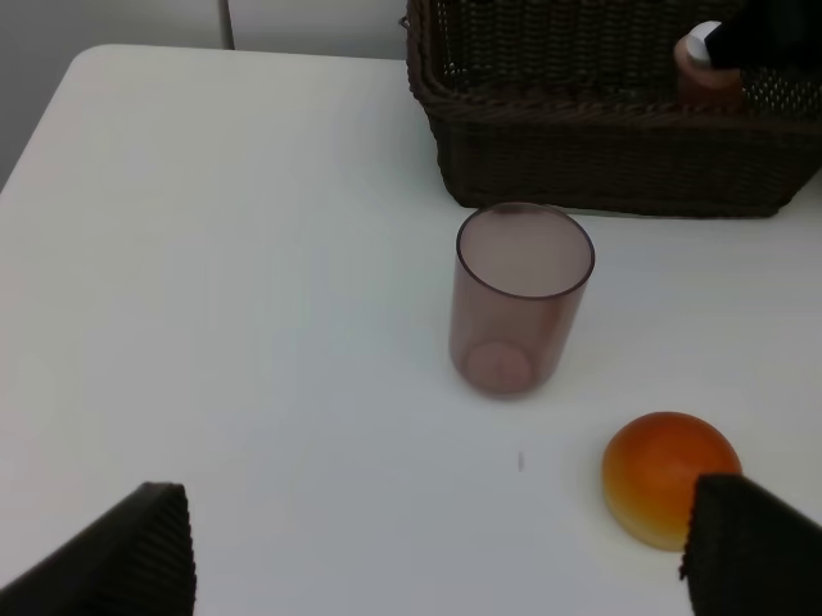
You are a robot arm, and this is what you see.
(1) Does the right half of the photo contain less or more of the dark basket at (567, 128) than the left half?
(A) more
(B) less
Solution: (A)
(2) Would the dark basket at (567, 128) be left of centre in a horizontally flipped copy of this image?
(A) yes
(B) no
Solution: (A)
